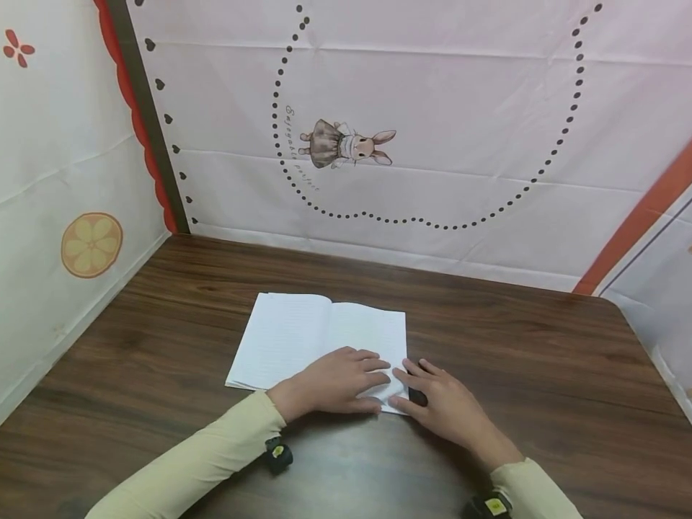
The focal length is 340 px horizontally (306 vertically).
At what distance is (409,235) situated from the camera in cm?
73.9

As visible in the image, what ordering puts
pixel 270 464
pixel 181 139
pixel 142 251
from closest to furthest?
pixel 270 464
pixel 181 139
pixel 142 251

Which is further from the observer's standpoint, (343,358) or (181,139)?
(181,139)

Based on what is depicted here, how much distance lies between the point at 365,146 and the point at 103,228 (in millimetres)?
502

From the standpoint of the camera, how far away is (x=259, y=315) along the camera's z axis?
2.034 feet

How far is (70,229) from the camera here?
0.509 metres

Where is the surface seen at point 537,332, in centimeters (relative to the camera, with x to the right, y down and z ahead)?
(34.7, 14.9, 66.4)

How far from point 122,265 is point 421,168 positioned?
0.617 metres

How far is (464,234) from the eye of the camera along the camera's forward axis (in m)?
0.718

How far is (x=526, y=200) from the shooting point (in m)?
0.660

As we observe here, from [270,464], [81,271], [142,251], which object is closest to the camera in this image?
[270,464]

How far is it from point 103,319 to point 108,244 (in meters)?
0.155

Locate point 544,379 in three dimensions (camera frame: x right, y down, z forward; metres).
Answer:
(0.322, 0.218, 0.597)

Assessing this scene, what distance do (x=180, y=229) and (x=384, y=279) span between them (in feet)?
1.631

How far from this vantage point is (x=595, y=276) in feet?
2.412

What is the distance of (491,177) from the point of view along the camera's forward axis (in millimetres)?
642

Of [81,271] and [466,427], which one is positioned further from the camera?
[81,271]

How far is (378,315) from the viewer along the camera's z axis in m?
0.651

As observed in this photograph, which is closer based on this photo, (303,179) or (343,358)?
(343,358)

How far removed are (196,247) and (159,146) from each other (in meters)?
0.252

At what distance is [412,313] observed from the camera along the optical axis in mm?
665

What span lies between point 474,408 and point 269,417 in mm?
267

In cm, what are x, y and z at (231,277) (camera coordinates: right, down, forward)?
(-24.1, 4.1, 69.6)
